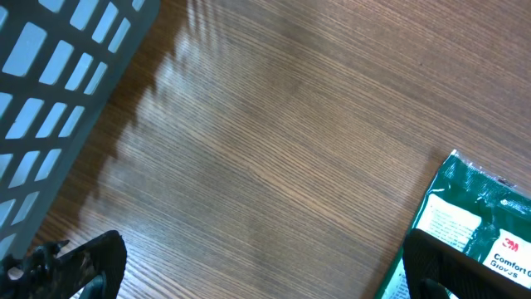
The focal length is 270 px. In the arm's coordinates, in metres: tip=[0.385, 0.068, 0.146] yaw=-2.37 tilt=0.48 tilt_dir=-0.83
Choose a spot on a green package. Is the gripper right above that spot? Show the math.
Green package: at (473, 214)
Going straight down, the gripper lands at: (262, 189)
Gap right in the image ≈ 0.200 m
Gap up in the image ≈ -0.021 m
Image right, in the arm's axes = (cos(yaw), sin(yaw)) = (cos(-2.37), sin(-2.37)) = (-0.717, -0.697)
Image up, in the arm's axes = (-sin(yaw), cos(yaw)) = (0.697, -0.717)
Move = gap right × image right + gap up × image up = 0.200 × (-0.717, -0.697) + (-0.021) × (0.697, -0.717) = (-0.158, -0.124) m
Goal = tip + move = (0.385, 0.068) + (-0.158, -0.124) = (0.227, -0.056) m
Distance to move = √((-0.158)² + (-0.124)²) = 0.201 m
Lined up (within 0.02 m)? 0.201 ≥ 0.02, so no
